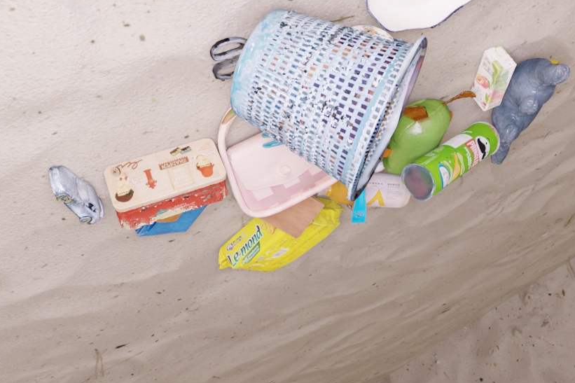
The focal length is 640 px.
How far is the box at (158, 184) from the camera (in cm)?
98.4
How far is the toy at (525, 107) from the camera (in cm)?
123.2
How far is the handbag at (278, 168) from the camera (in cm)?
103.9
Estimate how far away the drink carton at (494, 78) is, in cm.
118.7
